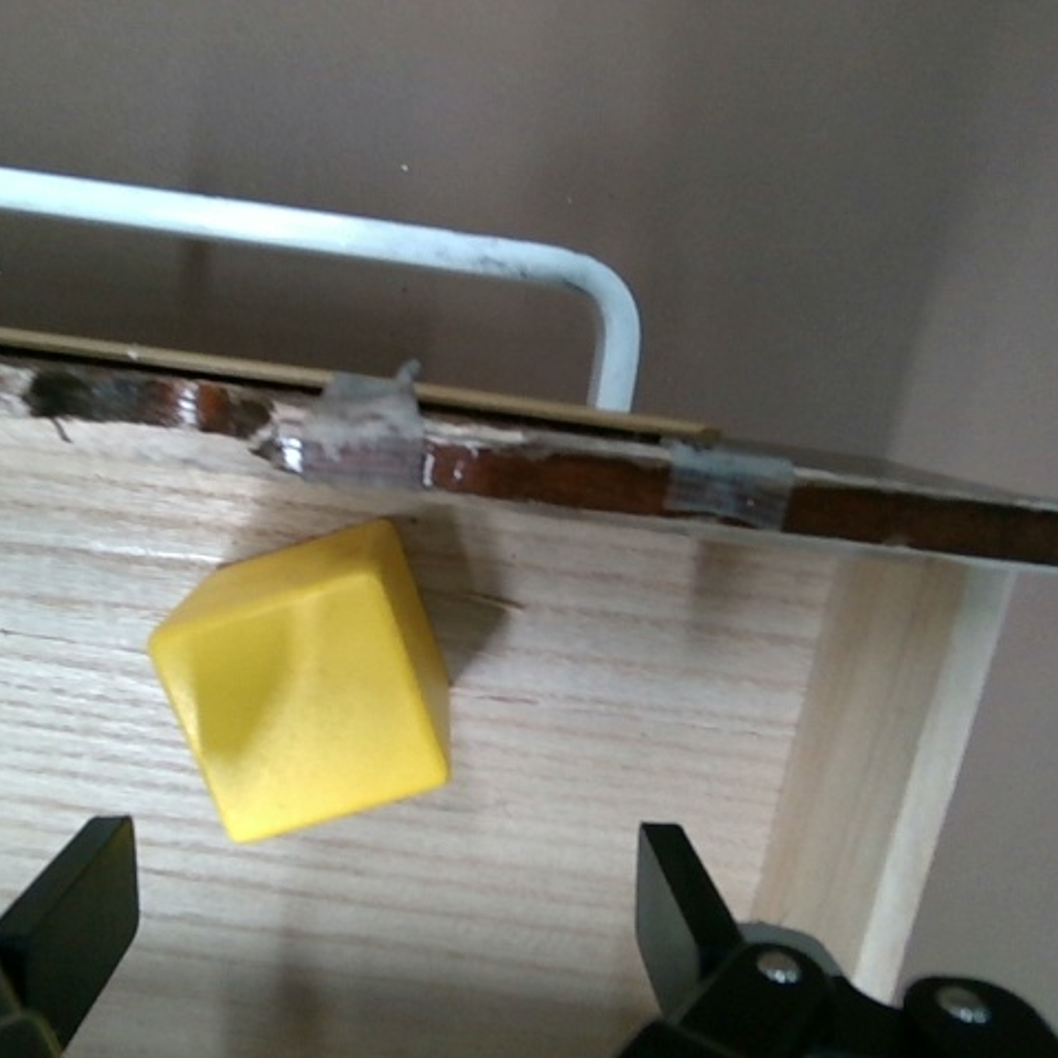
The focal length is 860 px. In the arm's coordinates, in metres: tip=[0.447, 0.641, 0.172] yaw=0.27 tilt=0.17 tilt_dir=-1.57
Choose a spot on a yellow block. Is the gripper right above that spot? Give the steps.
Yellow block: pixel (309, 677)
Where the gripper would land: (400, 802)
Offset right in the image ~ -0.017 m
Offset up in the image ~ 0.029 m
Image right, in the arm's axes = (cos(yaw), sin(yaw)) = (cos(0.27), sin(0.27)) = (0.964, 0.267)
Image up, in the arm's axes = (-sin(yaw), cos(yaw)) = (-0.267, 0.964)
Move = offset right * image right + offset up * image up = -0.017 * (0.964, 0.267) + 0.029 * (-0.267, 0.964) = (-0.024, 0.023) m
New position = tip + move = (0.447, 0.641) + (-0.024, 0.023) = (0.423, 0.664) m
Length of the move = sqrt((-0.024)**2 + 0.023**2) = 0.033 m
Lined up (within 0.02 m)? 0.033 >= 0.02, so no
